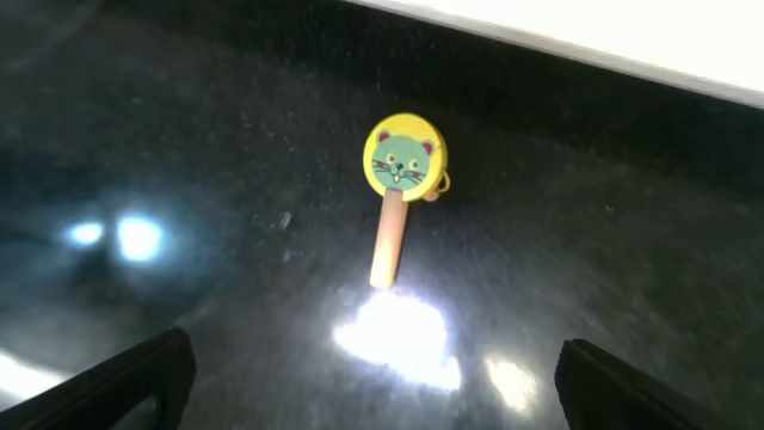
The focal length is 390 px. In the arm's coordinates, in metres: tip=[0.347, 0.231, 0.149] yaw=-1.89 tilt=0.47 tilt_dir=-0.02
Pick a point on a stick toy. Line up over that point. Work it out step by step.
Stick toy: at (400, 161)
Spot straight below the gripper: (415, 259)
Gap right in the image: about -0.008 m
Gap up in the image: about 0.055 m
Image right, in the arm's axes = (cos(yaw), sin(yaw)) = (cos(-1.89), sin(-1.89)) = (-0.314, -0.949)
Image up, in the arm's axes = (-sin(yaw), cos(yaw)) = (0.949, -0.314)
Move = gap right * image right + gap up * image up = -0.008 * (-0.314, -0.949) + 0.055 * (0.949, -0.314) = (0.055, -0.010) m
Target = tip + move = (0.347, 0.231) + (0.055, -0.010) = (0.402, 0.221) m
Length of the move = sqrt(0.055^2 + (-0.010)^2) = 0.056 m
Already lined up (within 0.02 m)? 0.056 >= 0.02, so no
